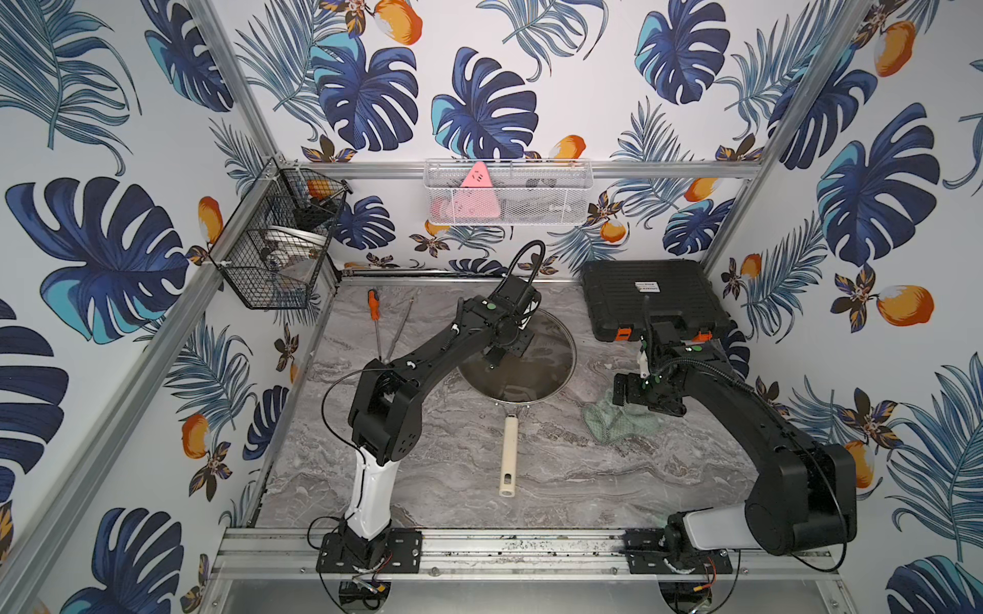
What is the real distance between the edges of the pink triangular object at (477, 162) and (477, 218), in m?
0.131
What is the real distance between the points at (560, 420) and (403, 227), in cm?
70.0
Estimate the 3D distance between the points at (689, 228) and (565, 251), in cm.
35.9
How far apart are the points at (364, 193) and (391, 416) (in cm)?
74.2
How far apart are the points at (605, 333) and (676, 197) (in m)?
0.413
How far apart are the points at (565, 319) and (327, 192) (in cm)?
74.4
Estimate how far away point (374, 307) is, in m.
1.154
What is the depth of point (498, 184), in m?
0.963
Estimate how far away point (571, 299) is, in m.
1.211
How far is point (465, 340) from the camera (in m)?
0.603
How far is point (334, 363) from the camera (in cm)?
104.6
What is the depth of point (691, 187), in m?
1.006
